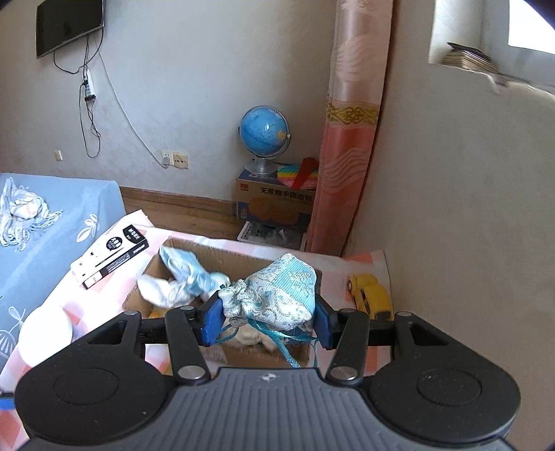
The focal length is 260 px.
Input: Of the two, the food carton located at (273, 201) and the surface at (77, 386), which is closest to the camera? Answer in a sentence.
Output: Measured from the camera, the closer of the food carton located at (273, 201) and the surface at (77, 386) is the surface at (77, 386).
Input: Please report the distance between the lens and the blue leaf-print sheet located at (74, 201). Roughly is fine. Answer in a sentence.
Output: The z-distance from the camera to the blue leaf-print sheet located at (74, 201) is 69 centimetres.
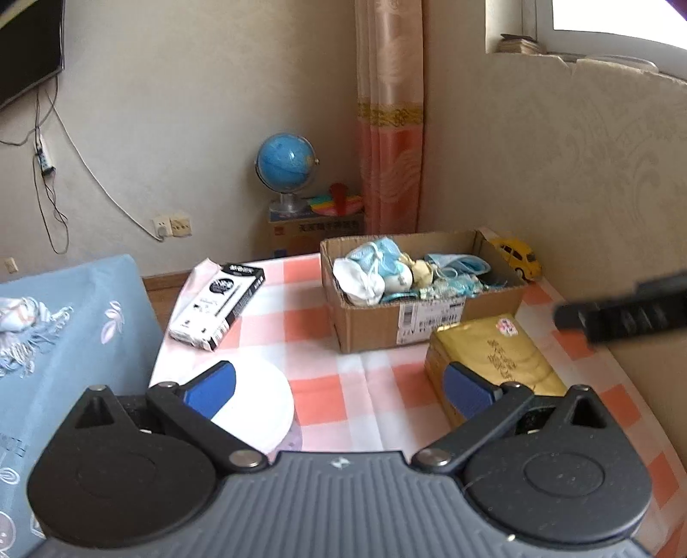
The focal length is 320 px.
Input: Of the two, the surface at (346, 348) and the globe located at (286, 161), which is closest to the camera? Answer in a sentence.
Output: Measured from the camera, the closer of the surface at (346, 348) and the globe located at (286, 161) is the surface at (346, 348).
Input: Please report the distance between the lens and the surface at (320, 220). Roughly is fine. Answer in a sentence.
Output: The z-distance from the camera to the surface at (320, 220) is 106 centimetres.
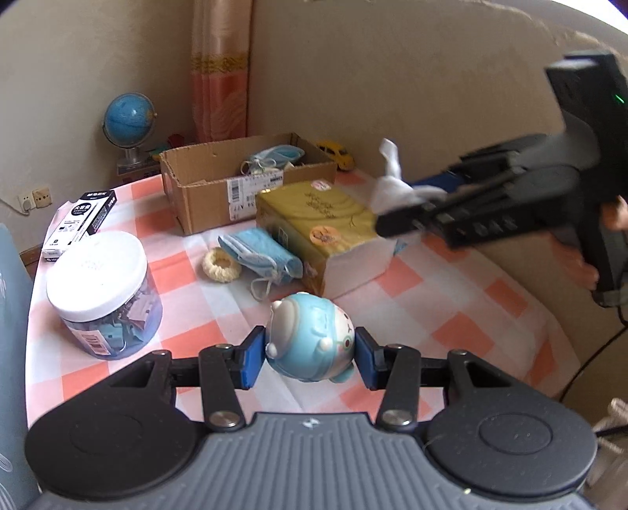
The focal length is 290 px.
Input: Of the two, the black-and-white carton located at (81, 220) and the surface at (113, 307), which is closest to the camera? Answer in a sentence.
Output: Measured from the camera, the closer of the black-and-white carton located at (81, 220) and the surface at (113, 307) is the surface at (113, 307).
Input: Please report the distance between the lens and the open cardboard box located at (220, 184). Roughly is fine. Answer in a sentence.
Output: The z-distance from the camera to the open cardboard box located at (220, 184) is 31 centimetres.
